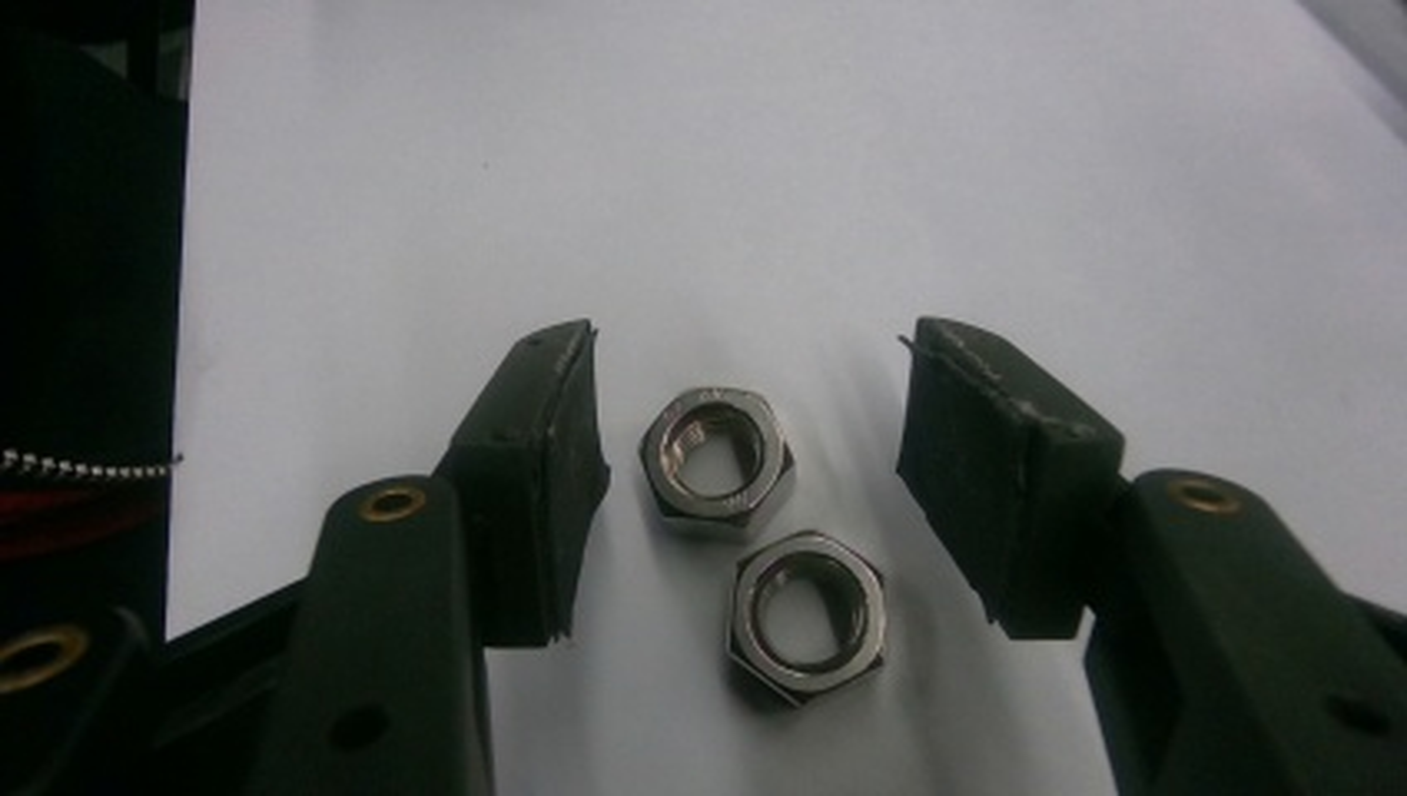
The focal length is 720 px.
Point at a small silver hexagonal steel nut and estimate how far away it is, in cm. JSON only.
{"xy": [808, 555], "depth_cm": 9.9}
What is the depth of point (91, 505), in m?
0.129
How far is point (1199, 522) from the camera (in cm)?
6.3
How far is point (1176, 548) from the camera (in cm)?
6.0
